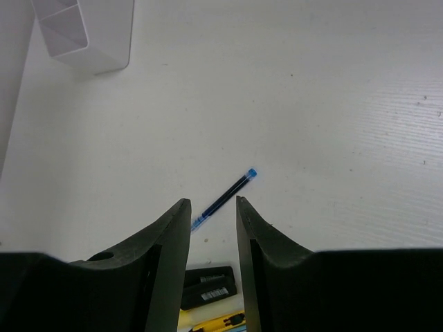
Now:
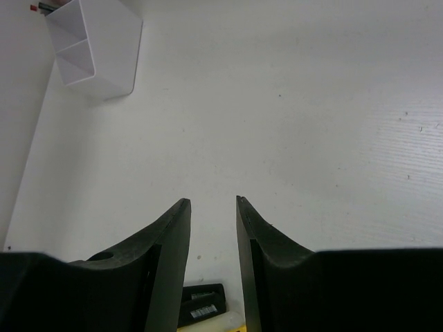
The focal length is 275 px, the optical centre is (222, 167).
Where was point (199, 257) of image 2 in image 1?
[206, 240]
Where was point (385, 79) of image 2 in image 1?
[404, 60]
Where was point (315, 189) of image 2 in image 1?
[329, 173]
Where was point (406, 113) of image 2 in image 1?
[425, 97]
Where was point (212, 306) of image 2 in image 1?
[224, 288]
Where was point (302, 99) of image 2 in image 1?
[316, 80]
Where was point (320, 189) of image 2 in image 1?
[333, 173]
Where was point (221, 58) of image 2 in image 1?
[226, 32]
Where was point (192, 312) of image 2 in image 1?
[203, 295]
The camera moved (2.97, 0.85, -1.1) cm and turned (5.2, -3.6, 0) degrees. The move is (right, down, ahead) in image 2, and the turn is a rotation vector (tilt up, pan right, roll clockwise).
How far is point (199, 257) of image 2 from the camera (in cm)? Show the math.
Same point in image 1: (206, 240)
Lens distortion: small
With the camera's turn undone = (206, 240) rotated by (-5.2, 3.6, 0) degrees = (223, 267)
Disparity in x = 223 - 199 = 24 px
Pixels from centre = 223 - 222 = 1 px
Depth = (focal length × move right - pixels from centre × move ahead) / disparity = (275 × 2.97 - 1 × (-1.1)) / 24 = (816.75 - (-1.1)) / 24 = 817.85 / 24 = 34.1 cm
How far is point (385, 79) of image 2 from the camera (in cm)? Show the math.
Same point in image 1: (404, 60)
Lens distortion: small
With the camera's turn undone = (404, 60) rotated by (-5.2, 3.6, 0) degrees = (424, 84)
Disparity in x = 424 - 385 = 39 px
Pixels from centre = 424 - 222 = 202 px
Depth = (focal length × move right - pixels from centre × move ahead) / disparity = (275 × 2.97 - 202 × (-1.1)) / 39 = (816.75 - (-222.2)) / 39 = 1038.95 / 39 = 26.6 cm
